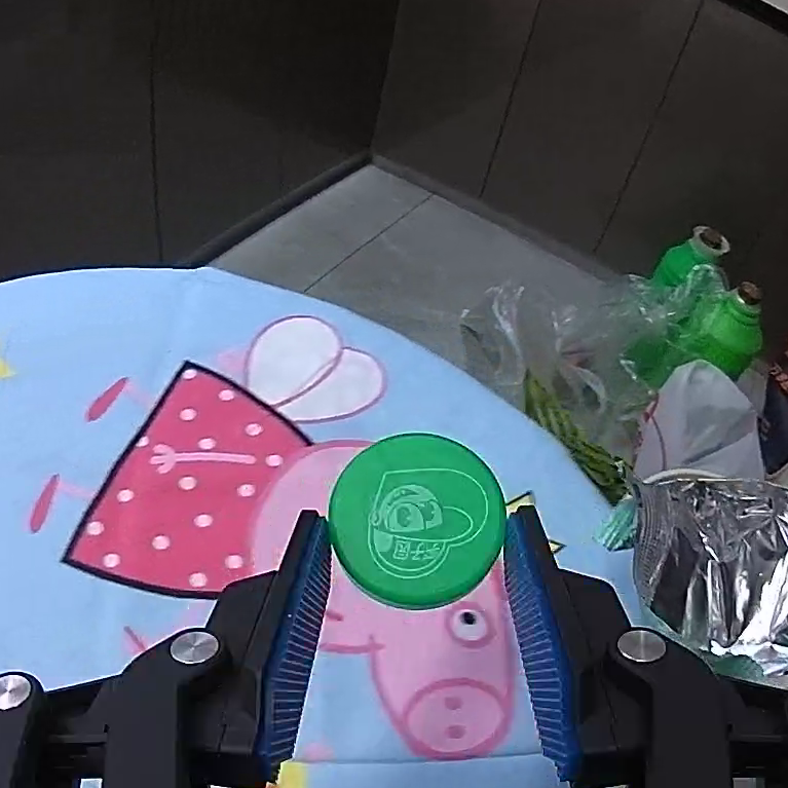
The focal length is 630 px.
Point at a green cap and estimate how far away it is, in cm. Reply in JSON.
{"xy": [418, 519], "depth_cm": 12.0}
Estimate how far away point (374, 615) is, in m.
0.257
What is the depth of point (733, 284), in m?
1.258
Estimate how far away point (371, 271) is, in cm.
130.5
